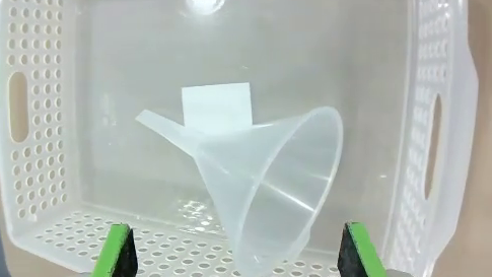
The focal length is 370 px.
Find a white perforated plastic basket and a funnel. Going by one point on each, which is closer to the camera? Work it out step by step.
White perforated plastic basket: pixel (336, 9), depth ≈ 21.6 cm
Funnel: pixel (268, 174), depth ≈ 25.0 cm
Compare the depths: 21.6 < 25.0
Closer to the camera: white perforated plastic basket
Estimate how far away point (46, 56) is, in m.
0.27
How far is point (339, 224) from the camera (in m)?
0.24
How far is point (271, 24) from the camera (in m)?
0.23
